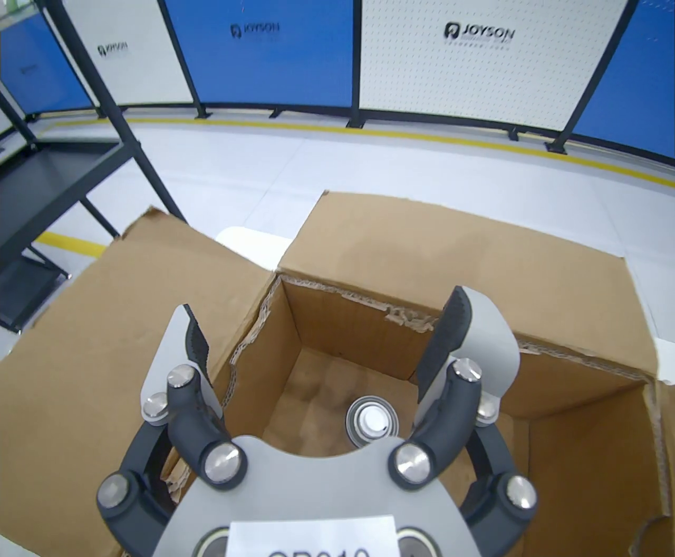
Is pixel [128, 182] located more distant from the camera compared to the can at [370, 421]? yes
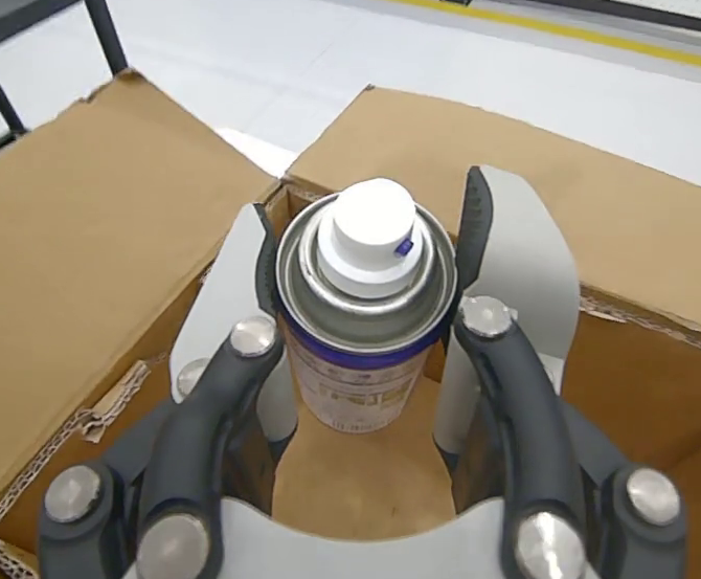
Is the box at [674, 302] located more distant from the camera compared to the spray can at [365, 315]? yes
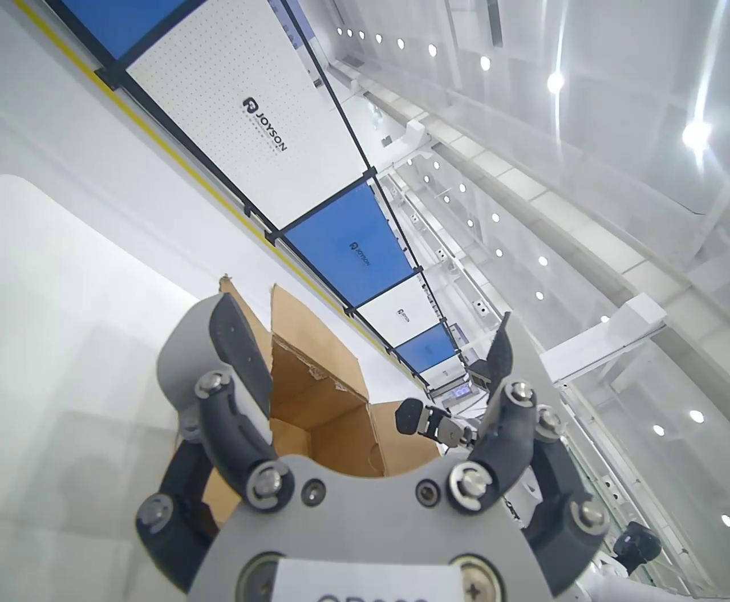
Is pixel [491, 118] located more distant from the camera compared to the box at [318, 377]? yes
